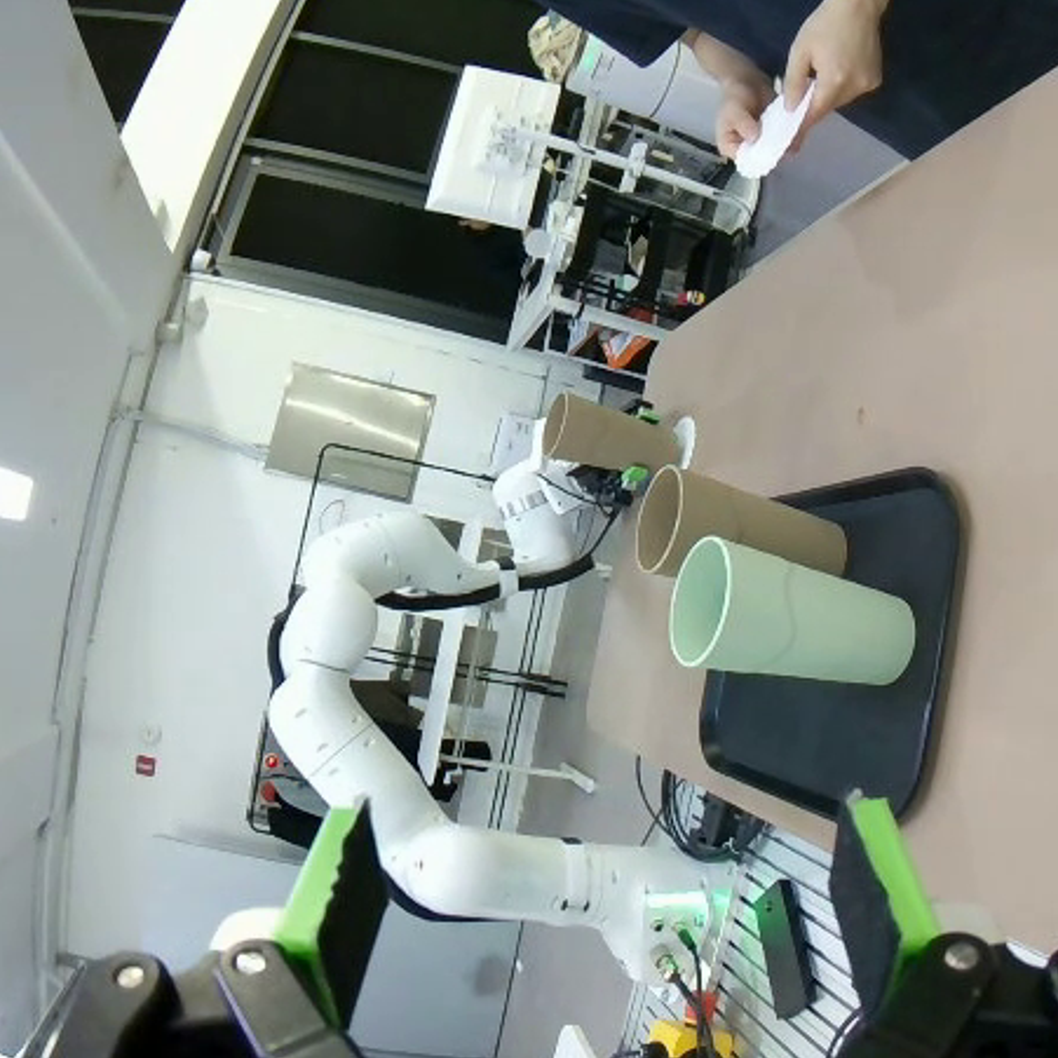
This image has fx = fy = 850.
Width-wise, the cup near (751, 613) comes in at 71 mm.
